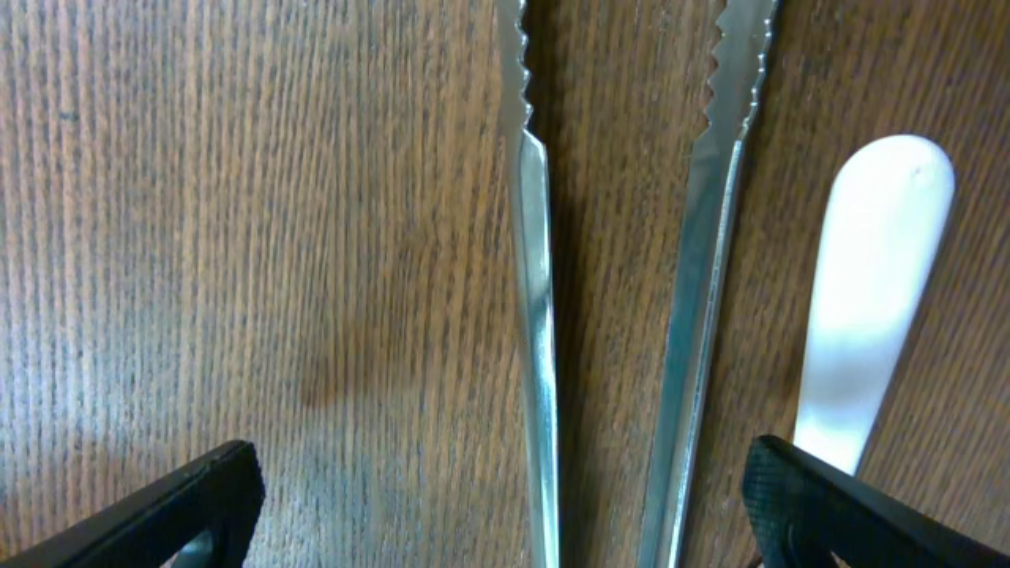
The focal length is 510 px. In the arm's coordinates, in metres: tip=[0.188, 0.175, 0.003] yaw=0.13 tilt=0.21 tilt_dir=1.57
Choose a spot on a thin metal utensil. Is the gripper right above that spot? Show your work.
Thin metal utensil: at (706, 202)
Spot straight below the gripper: (499, 424)
Gap right in the picture ≈ 0.038 m
Gap up in the picture ≈ 0.047 m
Picture right, in the arm's axes = (cos(yaw), sin(yaw)) = (cos(0.13), sin(0.13)) = (0.992, 0.130)
Picture up, in the arm's axes = (-sin(yaw), cos(yaw)) = (-0.130, 0.992)
Move = gap right × picture right + gap up × picture up = 0.038 × (0.992, 0.130) + 0.047 × (-0.130, 0.992) = (0.032, 0.052) m
New position = tip + move = (0.188, 0.175) + (0.032, 0.052) = (0.220, 0.227) m
Distance to move = √(0.032² + 0.052²) = 0.061 m
Lined up (within 0.02 m)? 0.061 ≥ 0.02, so no
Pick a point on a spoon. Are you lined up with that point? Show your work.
Spoon: at (892, 190)
Spot straight below the gripper: (499, 424)
Gap right in the picture ≈ 0.069 m
Gap up in the picture ≈ 0.051 m
Picture right, in the arm's axes = (cos(yaw), sin(yaw)) = (cos(0.13), sin(0.13)) = (0.992, 0.130)
Picture up, in the arm's axes = (-sin(yaw), cos(yaw)) = (-0.130, 0.992)
Move = gap right × picture right + gap up × picture up = 0.069 × (0.992, 0.130) + 0.051 × (-0.130, 0.992) = (0.062, 0.060) m
New position = tip + move = (0.188, 0.175) + (0.062, 0.060) = (0.250, 0.235) m
Distance to move = √(0.062² + 0.060²) = 0.086 m
Lined up (within 0.02 m)? 0.086 ≥ 0.02, so no
